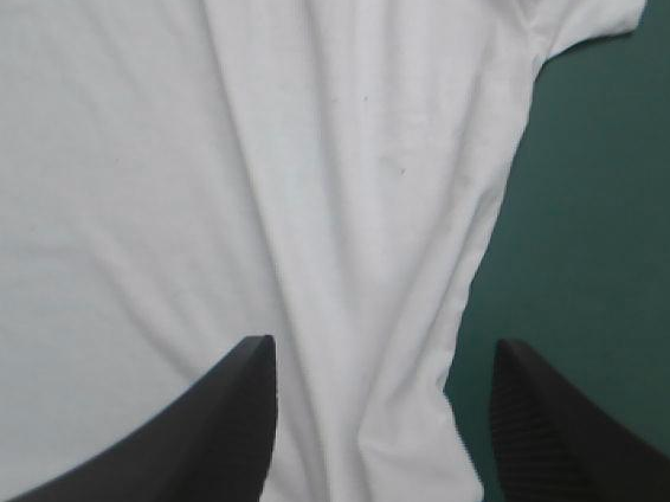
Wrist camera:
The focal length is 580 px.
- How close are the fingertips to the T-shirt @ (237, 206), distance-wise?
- Approximately 254mm
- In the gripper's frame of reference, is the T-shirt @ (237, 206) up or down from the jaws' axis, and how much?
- Down: 42mm
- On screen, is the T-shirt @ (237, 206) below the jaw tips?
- No
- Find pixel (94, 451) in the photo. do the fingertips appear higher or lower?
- Higher
